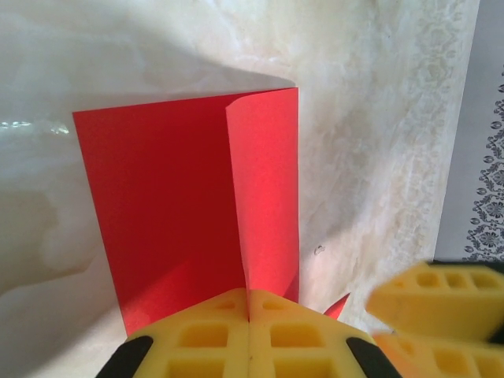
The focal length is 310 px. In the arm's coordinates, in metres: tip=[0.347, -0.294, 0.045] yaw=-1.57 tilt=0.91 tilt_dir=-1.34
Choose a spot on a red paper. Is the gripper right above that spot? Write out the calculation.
Red paper: at (162, 205)
Going straight down, the gripper lands at: (187, 273)
Offset right in the image ≈ -0.009 m
Offset up in the image ≈ 0.028 m
Image right, in the arm's axes = (cos(yaw), sin(yaw)) = (cos(-1.57), sin(-1.57)) = (0.001, -1.000)
Image up, in the arm's axes = (-sin(yaw), cos(yaw)) = (1.000, 0.001)
Move = offset right · image right + offset up · image up = -0.009 · (0.001, -1.000) + 0.028 · (1.000, 0.001) = (0.028, 0.009) m
New position = tip + move = (0.347, -0.294) + (0.028, 0.009) = (0.375, -0.285) m
Distance to move = √(0.028² + 0.009²) = 0.029 m
Lined up (within 0.02 m)? 0.029 ≥ 0.02, so no
